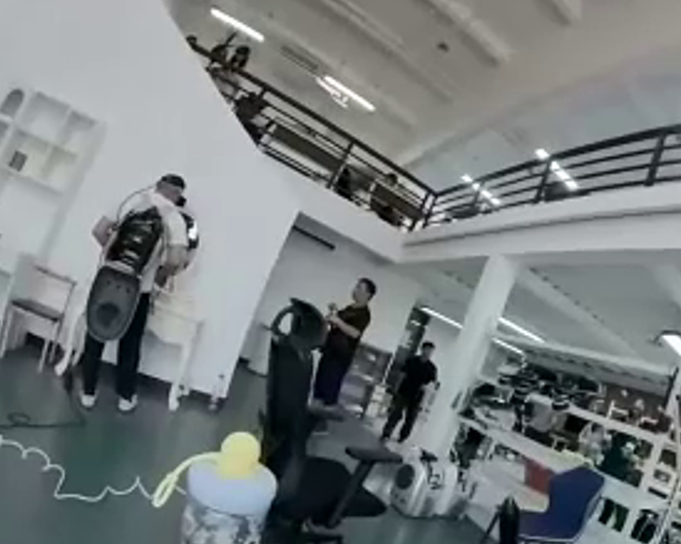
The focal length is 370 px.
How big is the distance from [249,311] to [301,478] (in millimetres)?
2492

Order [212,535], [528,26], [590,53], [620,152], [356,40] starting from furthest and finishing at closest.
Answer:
[356,40] → [528,26] → [590,53] → [620,152] → [212,535]

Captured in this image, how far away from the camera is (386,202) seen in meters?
5.89

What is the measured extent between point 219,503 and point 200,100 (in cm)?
388.1

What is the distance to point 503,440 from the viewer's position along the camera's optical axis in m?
2.62

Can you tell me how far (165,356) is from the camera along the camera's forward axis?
3.42 m

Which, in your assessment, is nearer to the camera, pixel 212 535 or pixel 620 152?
pixel 212 535

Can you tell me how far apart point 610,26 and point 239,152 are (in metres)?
4.27

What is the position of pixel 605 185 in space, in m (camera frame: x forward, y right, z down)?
(2.887, 2.287, -0.931)

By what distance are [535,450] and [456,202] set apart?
3.83 meters

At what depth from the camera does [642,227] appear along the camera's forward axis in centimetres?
206.3

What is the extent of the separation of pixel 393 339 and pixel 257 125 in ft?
11.85

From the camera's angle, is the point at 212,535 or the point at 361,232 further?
the point at 361,232

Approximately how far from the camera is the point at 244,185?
147.50 inches

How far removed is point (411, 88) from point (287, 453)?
651.9cm

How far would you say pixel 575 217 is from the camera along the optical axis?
2.67 metres

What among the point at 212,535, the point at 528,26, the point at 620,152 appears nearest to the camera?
the point at 212,535

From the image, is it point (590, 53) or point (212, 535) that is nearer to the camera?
point (212, 535)

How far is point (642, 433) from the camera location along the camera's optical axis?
1552 mm

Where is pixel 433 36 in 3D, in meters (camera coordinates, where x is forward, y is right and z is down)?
(5.538, 1.129, -3.682)

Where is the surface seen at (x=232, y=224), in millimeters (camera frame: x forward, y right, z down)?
(3696, -978, -431)

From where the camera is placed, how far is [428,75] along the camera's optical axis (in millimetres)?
6158

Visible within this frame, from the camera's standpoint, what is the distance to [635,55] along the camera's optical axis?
2908 mm
